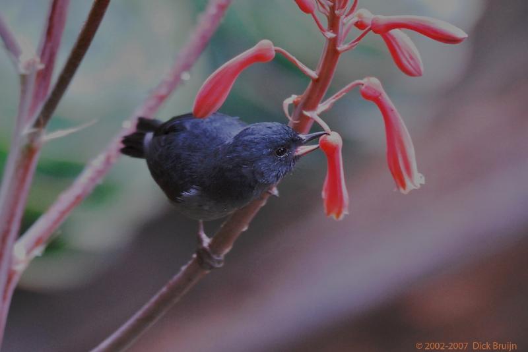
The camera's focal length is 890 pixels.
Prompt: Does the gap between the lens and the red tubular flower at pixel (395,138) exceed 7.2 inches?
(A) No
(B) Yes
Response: B

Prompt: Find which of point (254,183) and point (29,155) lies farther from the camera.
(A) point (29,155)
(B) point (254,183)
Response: B

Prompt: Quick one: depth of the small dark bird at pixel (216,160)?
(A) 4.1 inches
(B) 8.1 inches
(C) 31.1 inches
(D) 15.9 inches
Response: D

